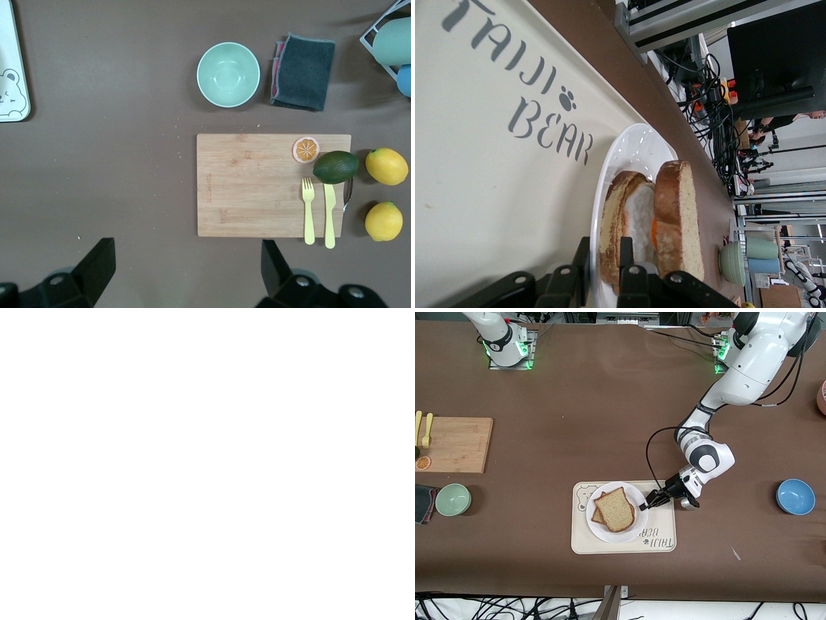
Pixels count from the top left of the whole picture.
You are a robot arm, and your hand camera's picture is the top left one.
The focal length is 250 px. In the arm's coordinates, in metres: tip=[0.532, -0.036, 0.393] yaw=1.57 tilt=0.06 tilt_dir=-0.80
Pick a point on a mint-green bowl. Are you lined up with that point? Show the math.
Mint-green bowl: at (227, 74)
Going straight down, the gripper lands at: (207, 155)
Offset right in the image ≈ 0.043 m
Offset up in the image ≈ 0.169 m
Image right, in the arm's axes = (cos(yaw), sin(yaw)) = (cos(1.57), sin(1.57)) = (0.001, 1.000)
Image up, in the arm's axes = (-sin(yaw), cos(yaw)) = (-1.000, 0.001)
Move = offset right · image right + offset up · image up = 0.043 · (0.001, 1.000) + 0.169 · (-1.000, 0.001) = (-0.169, 0.043) m
Goal = tip + move = (0.532, -0.036) + (-0.169, 0.043) = (0.363, 0.007) m
Length of the move = √((-0.169)² + 0.043²) = 0.174 m
Lined up (within 0.02 m)? 0.174 ≥ 0.02, so no
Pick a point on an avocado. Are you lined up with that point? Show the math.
Avocado: at (335, 167)
Going straight down, the gripper lands at: (207, 155)
Offset right in the image ≈ 0.249 m
Offset up in the image ≈ -0.015 m
Image right, in the arm's axes = (cos(yaw), sin(yaw)) = (cos(1.57), sin(1.57)) = (0.001, 1.000)
Image up, in the arm's axes = (-sin(yaw), cos(yaw)) = (-1.000, 0.001)
Move = offset right · image right + offset up · image up = 0.249 · (0.001, 1.000) + (-0.015) · (-1.000, 0.001) = (0.015, 0.249) m
Goal = tip + move = (0.532, -0.036) + (0.015, 0.249) = (0.547, 0.213) m
Length of the move = √(0.015² + 0.249²) = 0.249 m
Lined up (within 0.02 m)? 0.249 ≥ 0.02, so no
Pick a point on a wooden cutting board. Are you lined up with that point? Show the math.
Wooden cutting board: at (256, 185)
Going straight down, the gripper lands at: (207, 155)
Offset right in the image ≈ 0.107 m
Offset up in the image ≈ -0.068 m
Image right, in the arm's axes = (cos(yaw), sin(yaw)) = (cos(1.57), sin(1.57)) = (0.001, 1.000)
Image up, in the arm's axes = (-sin(yaw), cos(yaw)) = (-1.000, 0.001)
Move = offset right · image right + offset up · image up = 0.107 · (0.001, 1.000) + (-0.068) · (-1.000, 0.001) = (0.068, 0.107) m
Goal = tip + move = (0.532, -0.036) + (0.068, 0.107) = (0.600, 0.071) m
Length of the move = √(0.068² + 0.107²) = 0.127 m
Lined up (within 0.02 m)? 0.127 ≥ 0.02, so no
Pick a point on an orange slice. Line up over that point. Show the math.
Orange slice: at (305, 149)
Going straight down, the gripper lands at: (207, 155)
Offset right in the image ≈ 0.208 m
Offset up in the image ≈ 0.013 m
Image right, in the arm's axes = (cos(yaw), sin(yaw)) = (cos(1.57), sin(1.57)) = (0.001, 1.000)
Image up, in the arm's axes = (-sin(yaw), cos(yaw)) = (-1.000, 0.001)
Move = offset right · image right + offset up · image up = 0.208 · (0.001, 1.000) + 0.013 · (-1.000, 0.001) = (-0.013, 0.208) m
Goal = tip + move = (0.532, -0.036) + (-0.013, 0.208) = (0.519, 0.172) m
Length of the move = √((-0.013)² + 0.208²) = 0.208 m
Lined up to begin with (within 0.02 m)? 0.208 ≥ 0.02, so no
